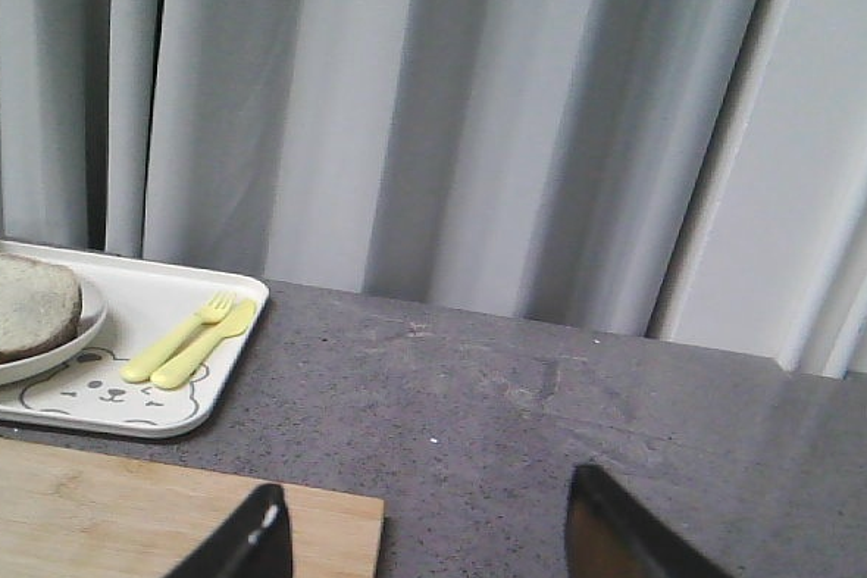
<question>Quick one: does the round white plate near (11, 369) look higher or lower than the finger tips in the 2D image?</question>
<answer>higher</answer>
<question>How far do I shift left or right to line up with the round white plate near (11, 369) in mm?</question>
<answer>left: 270 mm</answer>
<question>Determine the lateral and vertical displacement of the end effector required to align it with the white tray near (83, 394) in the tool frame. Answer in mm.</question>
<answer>left: 234 mm / down: 143 mm</answer>
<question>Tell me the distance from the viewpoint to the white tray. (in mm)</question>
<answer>493 mm</answer>
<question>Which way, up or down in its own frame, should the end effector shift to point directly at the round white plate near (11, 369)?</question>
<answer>down</answer>
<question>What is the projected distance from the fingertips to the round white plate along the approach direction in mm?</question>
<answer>333 mm</answer>
